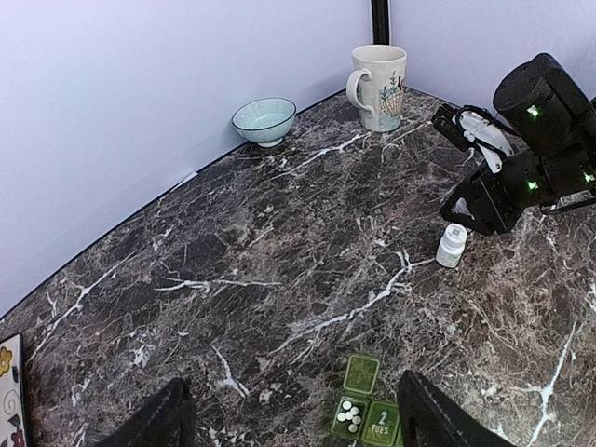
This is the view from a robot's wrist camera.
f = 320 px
**Question:** If we want the gripper farther from the lid at <363, 367>, do we nudge it right or left?
**Answer:** left

**Question:** If the robot picked up the marble at <286, 263> and carried it to the lid at <363, 367>, would that object end up farther from the camera or closer to it than where it started?
**Answer:** closer

**Question:** To reach the marble at <286, 263> in this image, which way should the lid at <363, 367> go vertically?
**Answer:** up

